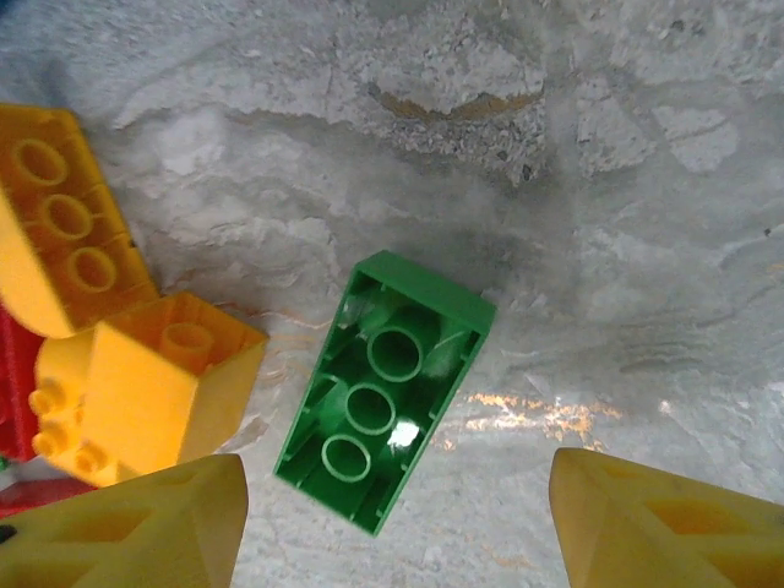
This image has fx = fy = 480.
finger-to-upside-down green lego near (x=386, y=386) gap - 0.9 in.
